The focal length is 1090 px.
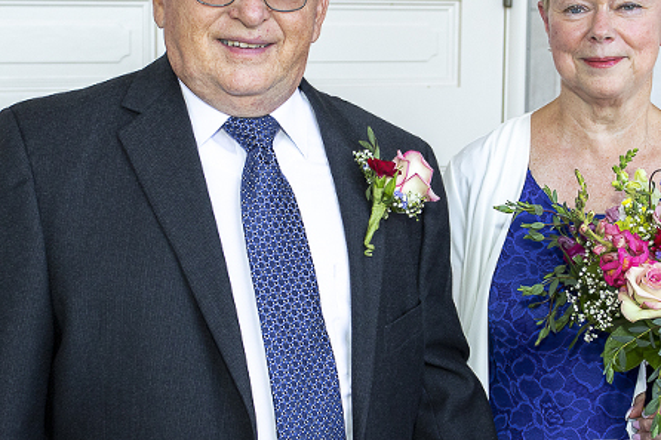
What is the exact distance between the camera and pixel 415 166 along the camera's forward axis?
6.27 ft

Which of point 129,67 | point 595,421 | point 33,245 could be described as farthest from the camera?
point 129,67

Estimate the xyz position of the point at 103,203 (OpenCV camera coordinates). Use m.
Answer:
(-0.36, -0.03, 1.74)

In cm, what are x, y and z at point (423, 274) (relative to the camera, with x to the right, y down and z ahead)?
(17, 10, 201)

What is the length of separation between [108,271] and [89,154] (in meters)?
0.19

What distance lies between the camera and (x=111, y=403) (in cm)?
173

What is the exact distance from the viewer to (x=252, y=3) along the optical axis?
1.76m

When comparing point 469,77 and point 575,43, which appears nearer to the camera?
point 575,43

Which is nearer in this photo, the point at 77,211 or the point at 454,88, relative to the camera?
the point at 77,211

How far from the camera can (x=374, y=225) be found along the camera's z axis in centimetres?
188

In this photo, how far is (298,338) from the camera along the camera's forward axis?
1777 mm

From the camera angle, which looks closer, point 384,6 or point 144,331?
point 144,331

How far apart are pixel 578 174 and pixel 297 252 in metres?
0.65

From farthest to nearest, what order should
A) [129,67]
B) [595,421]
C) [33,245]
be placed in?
[129,67] > [595,421] > [33,245]

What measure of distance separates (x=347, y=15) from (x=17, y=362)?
7.85 ft

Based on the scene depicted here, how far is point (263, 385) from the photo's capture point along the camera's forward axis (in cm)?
176

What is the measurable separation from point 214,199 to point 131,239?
16cm

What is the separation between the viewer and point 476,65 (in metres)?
3.99

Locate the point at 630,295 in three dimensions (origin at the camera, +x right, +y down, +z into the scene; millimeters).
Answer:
(531, 134, 1908)

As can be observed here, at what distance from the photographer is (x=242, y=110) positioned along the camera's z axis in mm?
1852

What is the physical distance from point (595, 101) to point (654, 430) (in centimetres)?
69

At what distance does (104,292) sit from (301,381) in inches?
13.5

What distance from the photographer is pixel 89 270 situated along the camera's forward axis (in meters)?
1.71
